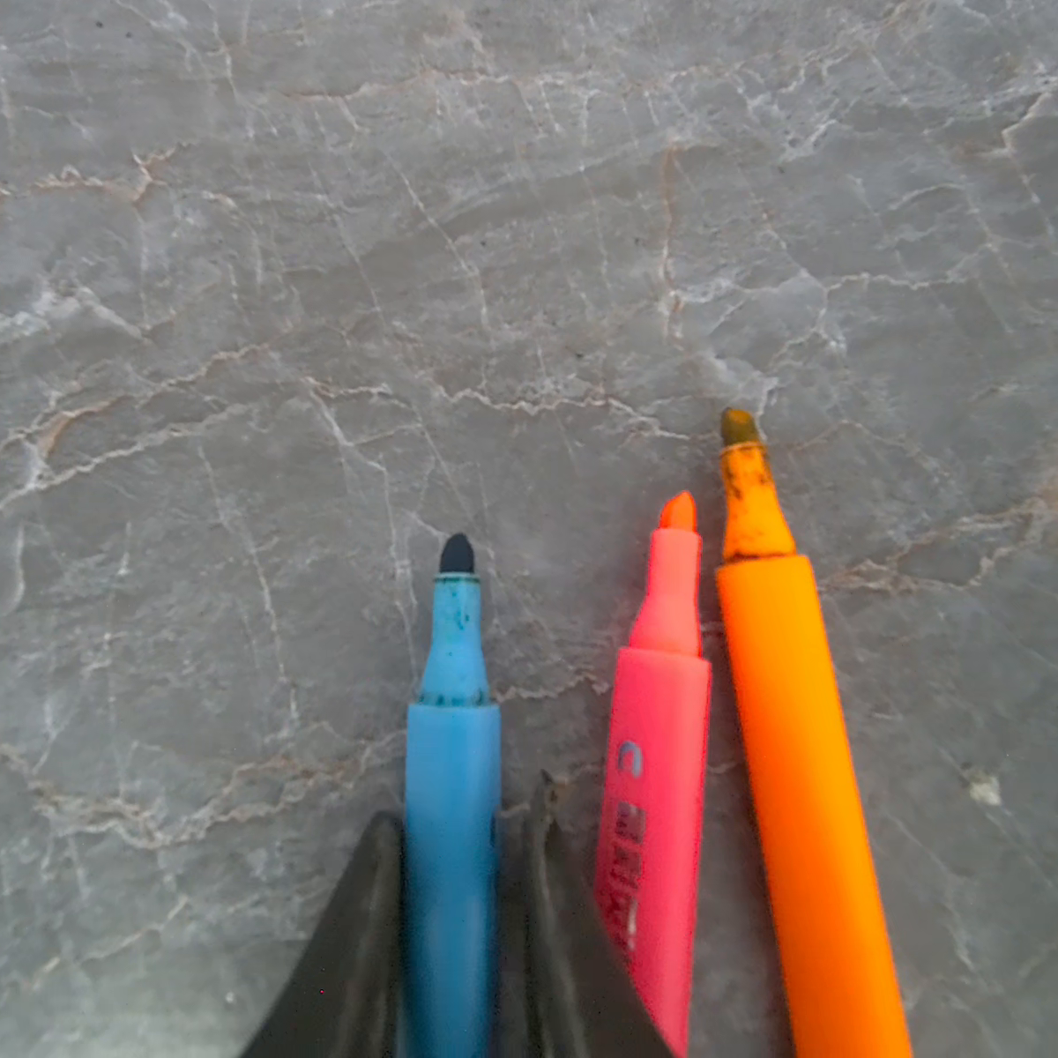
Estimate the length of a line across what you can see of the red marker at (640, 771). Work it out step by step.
True span: about 1.4 cm
Endpoints: (604, 769), (704, 776)
Span in the image = sqrt((704 - 604)^2 + (776 - 769)^2) = 100 px
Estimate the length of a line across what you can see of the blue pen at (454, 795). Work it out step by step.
True span: about 1.4 cm
Endpoints: (405, 795), (499, 796)
Span in the image = sqrt((499 - 405)^2 + (796 - 795)^2) = 94 px
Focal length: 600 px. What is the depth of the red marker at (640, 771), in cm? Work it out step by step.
Depth = focal length * true span / span in the image = 600 * 1.4 / 100 = 8.4 cm
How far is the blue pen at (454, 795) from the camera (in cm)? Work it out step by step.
Depth = focal length * true span / span in the image = 600 * 1.4 / 94 = 8.9 cm
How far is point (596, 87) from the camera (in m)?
0.130
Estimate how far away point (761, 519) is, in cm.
10.0
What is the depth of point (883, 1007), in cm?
8.4
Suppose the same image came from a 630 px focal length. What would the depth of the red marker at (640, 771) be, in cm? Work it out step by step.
Depth = focal length * true span / span in the image = 630 * 1.4 / 100 = 8.8 cm
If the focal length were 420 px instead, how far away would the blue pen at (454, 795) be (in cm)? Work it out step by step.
Depth = focal length * true span / span in the image = 420 * 1.4 / 94 = 6.3 cm
